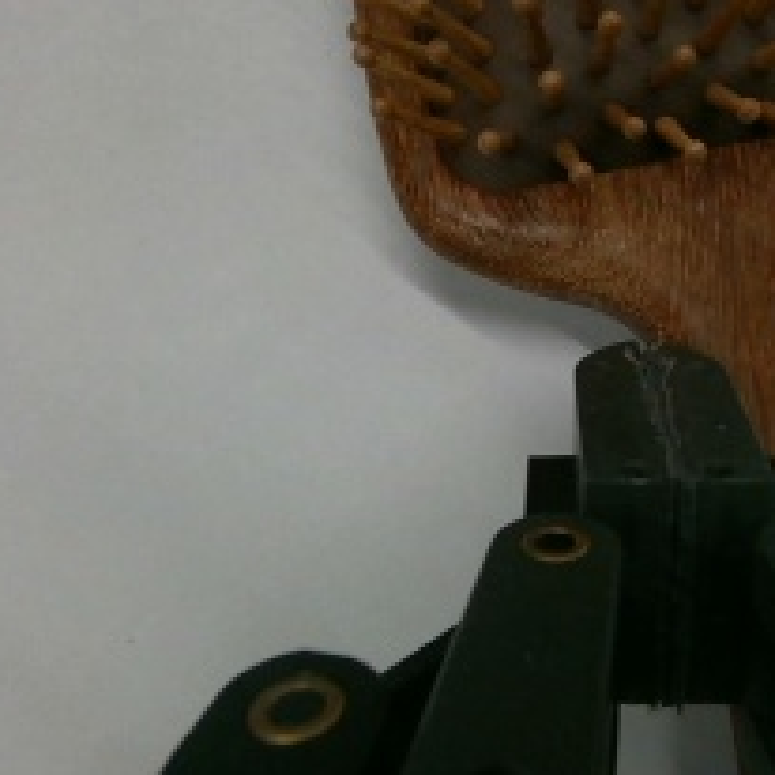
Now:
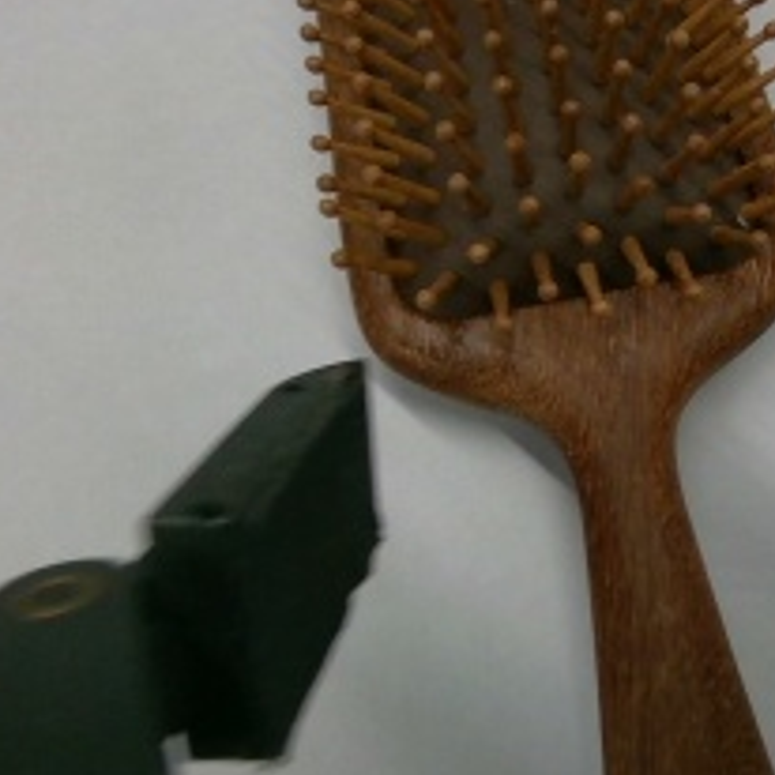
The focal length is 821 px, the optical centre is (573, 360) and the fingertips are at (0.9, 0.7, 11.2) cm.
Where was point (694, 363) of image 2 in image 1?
out of view
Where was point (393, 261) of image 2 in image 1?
[438, 120]
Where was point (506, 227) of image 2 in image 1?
[570, 77]
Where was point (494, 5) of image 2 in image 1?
out of view
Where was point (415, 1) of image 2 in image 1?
out of view
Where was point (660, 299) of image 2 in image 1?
[751, 159]
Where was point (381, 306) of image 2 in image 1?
[425, 178]
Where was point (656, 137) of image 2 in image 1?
out of view
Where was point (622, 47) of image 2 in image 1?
out of view
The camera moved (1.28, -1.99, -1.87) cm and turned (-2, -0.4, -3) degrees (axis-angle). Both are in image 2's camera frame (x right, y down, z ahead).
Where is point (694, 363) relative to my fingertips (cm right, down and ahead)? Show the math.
In image 1: out of view, so can't triangulate
Estimated depth ≈ 12.4 cm
Right of the camera = (x - centre x) × depth / focal length = (694 - 573) × 12.4 / 821 = 1.8 cm
Down from the camera = (y - centre y) × depth / focal length = (363 - 360) × 12.4 / 821 = 0.0 cm
Offset = (right, down, depth) - fingertips = (1.8, 0.0, 12.4) - (0.9, 0.7, 11.2) = (0.9, -0.7, 1.2) cm
Would the fingertips close on that exact spot? maybe
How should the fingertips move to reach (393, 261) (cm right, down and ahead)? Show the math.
In image 1: (438, 120)
Lens distortion: small
Without the rotation = (438, 120) rotated by (2, 0.4, 3) degrees = (456, 82)
Disparity in y = 82 - 261 = -179 px
Pixels from centre = 82 - 360 = -278 px
Depth = (focal length × move down - pixels from centre × move ahead) / disparity = (821 × (-1.99) - (-278) × (-1.87)) / (-179) = (-1633.79 - 519.86) / (-179) = -2153.65 / (-179) = 12.0 cm
Right of the camera = (x - centre x) × depth / focal length = (393 - 573) × 12.0 / 821 = -2.6 cm
Down from the camera = (y - centre y) × depth / focal length = (261 - 360) × 12.0 / 821 = -1.4 cm
Offset = (right, down, depth) - fingertips = (-2.6, -1.4, 12.0) - (0.9, 0.7, 11.2) = (-3.5, -2.1, 0.8) cm
Would the fingertips close on that exact spot? maybe
